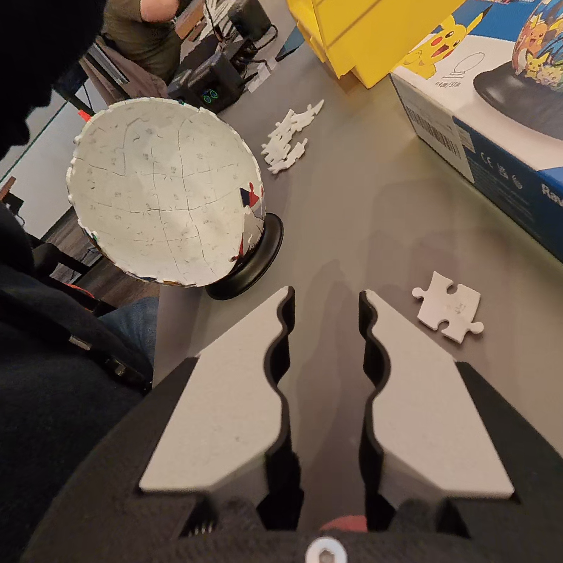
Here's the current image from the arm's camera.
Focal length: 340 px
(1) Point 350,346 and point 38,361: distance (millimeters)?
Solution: Approx. 217 millimetres
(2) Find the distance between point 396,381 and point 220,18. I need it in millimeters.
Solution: Approx. 1369 millimetres
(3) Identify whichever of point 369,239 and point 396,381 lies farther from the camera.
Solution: Point 369,239
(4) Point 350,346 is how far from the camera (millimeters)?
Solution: Approx. 185 millimetres
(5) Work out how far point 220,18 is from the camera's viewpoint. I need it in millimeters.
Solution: Approx. 1177 millimetres
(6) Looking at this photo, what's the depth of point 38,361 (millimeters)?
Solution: Approx. 255 millimetres
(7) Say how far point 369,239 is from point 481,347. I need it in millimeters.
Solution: Approx. 106 millimetres
